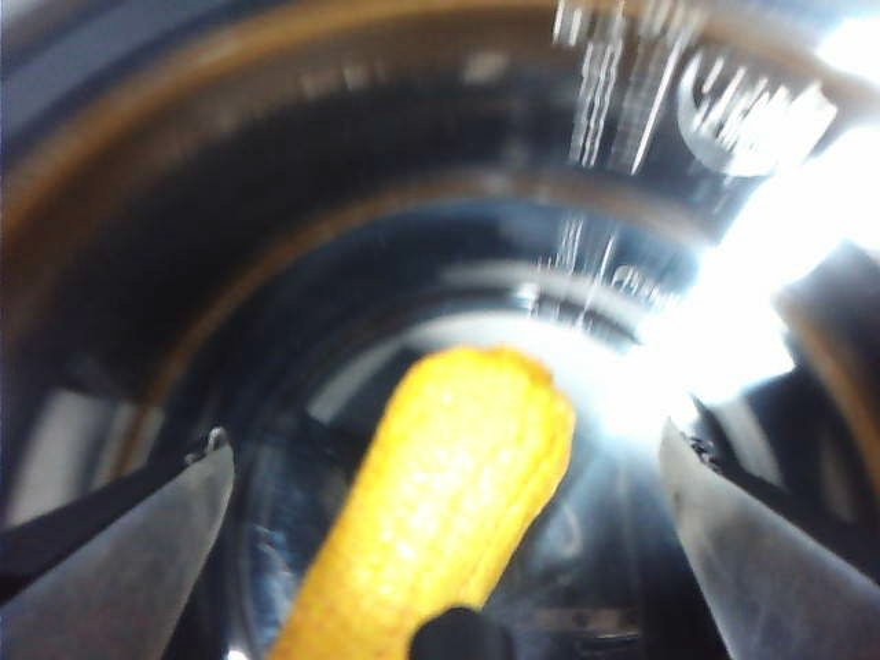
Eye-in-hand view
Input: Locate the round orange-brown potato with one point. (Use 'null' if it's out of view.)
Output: null
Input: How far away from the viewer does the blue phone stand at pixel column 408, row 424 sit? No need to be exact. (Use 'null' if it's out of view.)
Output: null
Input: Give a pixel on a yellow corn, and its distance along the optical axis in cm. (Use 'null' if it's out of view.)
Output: column 453, row 481, 12 cm
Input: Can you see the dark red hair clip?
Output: no
